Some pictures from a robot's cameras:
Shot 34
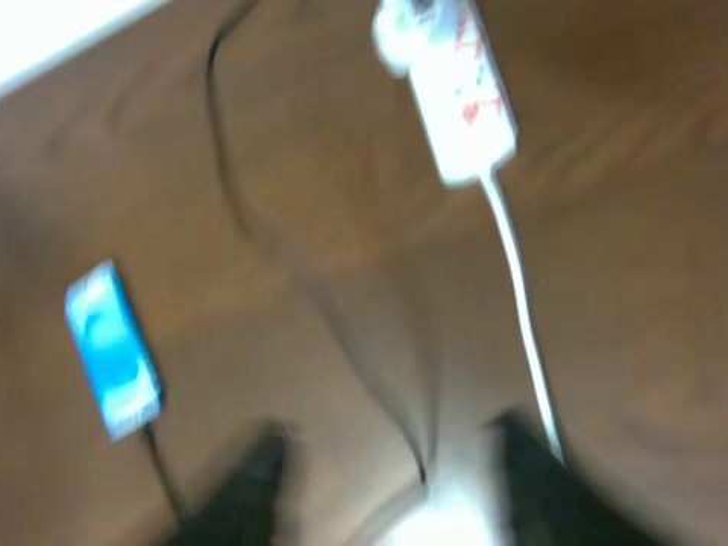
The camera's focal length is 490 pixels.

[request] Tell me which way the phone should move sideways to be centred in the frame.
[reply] right
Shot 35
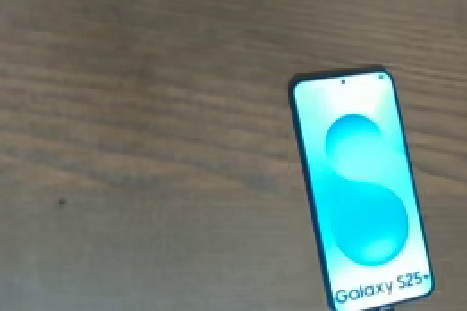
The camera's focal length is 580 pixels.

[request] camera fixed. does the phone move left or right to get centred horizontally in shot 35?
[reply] left
